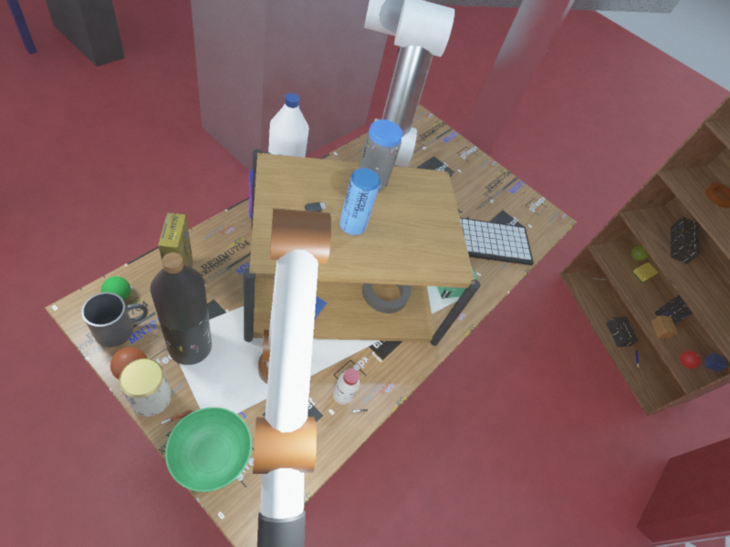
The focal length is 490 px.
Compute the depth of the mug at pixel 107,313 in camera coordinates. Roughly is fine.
Roughly 1004 millimetres from the viewpoint.

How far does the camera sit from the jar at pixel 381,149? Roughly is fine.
Approximately 924 millimetres.

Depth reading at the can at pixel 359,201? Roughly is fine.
Depth: 861 millimetres.

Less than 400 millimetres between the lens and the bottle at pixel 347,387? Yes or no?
No.

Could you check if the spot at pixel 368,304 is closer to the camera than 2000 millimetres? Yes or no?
Yes.

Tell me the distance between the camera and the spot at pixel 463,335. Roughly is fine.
Depth: 1171 millimetres.

